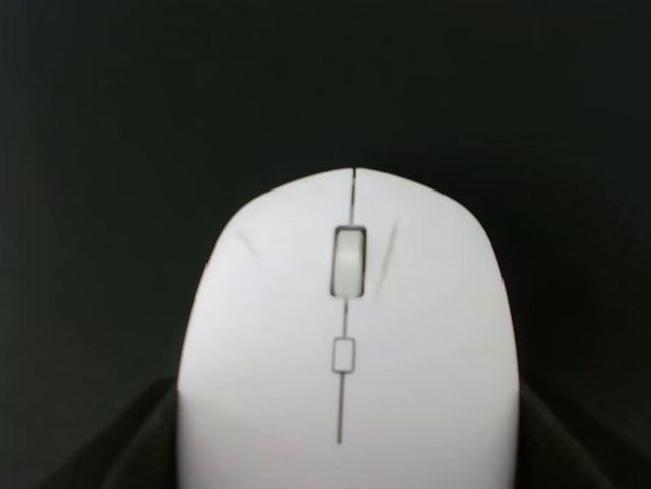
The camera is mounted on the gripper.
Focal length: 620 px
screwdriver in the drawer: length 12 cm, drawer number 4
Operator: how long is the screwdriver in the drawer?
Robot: 12 cm
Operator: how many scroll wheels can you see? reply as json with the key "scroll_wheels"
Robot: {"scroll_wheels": 1}
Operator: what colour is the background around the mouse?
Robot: the background is black.
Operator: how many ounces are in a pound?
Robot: 16 ounces
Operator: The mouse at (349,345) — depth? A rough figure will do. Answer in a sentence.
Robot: That's 12 cm.
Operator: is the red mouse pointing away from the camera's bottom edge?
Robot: the mouse is actually white, not red, and its front points towards the top of the photo.
